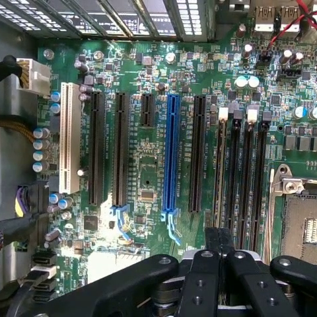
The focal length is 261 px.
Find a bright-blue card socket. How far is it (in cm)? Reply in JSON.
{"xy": [172, 152], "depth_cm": 20.1}
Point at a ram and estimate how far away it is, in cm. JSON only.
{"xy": [221, 171], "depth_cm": 20.3}
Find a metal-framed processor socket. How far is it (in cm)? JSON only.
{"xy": [316, 228], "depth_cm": 20.3}
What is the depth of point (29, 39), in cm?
20.4
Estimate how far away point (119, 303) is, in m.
0.084
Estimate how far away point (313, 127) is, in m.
0.198
